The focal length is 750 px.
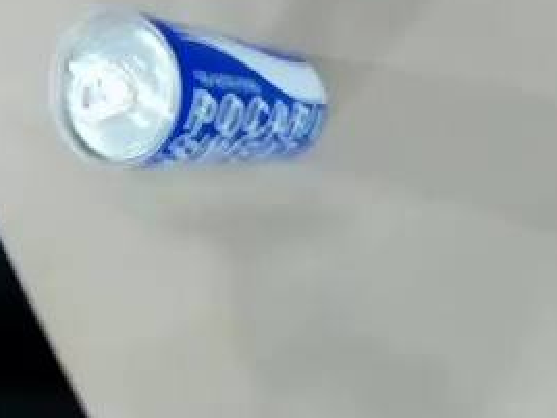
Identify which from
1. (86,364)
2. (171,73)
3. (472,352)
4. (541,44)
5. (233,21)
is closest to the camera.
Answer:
(171,73)

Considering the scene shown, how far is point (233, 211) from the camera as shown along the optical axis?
0.38 metres

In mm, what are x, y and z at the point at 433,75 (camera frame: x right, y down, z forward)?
(69, -60, 331)

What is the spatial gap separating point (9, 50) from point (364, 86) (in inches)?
8.92

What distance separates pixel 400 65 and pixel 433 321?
118mm

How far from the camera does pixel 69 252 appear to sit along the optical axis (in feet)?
1.40

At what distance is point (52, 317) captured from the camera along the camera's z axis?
43.5cm

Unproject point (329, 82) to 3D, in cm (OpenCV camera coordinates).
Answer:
(2.4, -6.0, 35.2)

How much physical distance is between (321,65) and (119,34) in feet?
0.43

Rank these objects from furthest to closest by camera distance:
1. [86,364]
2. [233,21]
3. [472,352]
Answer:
[86,364] → [233,21] → [472,352]

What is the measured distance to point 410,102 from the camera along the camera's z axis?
33.6 centimetres

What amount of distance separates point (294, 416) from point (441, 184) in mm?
139

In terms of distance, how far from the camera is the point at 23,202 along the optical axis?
0.44 metres

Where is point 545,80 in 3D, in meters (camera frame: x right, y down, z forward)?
(0.114, -0.057, 0.310)

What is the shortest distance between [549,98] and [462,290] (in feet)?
0.31

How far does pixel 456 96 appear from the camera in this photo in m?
0.33

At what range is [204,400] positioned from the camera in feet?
1.29

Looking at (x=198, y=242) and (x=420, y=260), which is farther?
(x=198, y=242)

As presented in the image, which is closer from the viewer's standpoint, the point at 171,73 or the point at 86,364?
the point at 171,73

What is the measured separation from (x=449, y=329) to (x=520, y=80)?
11.7 centimetres

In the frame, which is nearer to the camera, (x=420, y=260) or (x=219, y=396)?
(x=420, y=260)

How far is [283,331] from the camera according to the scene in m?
0.37

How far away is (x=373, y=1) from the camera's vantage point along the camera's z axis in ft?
1.12
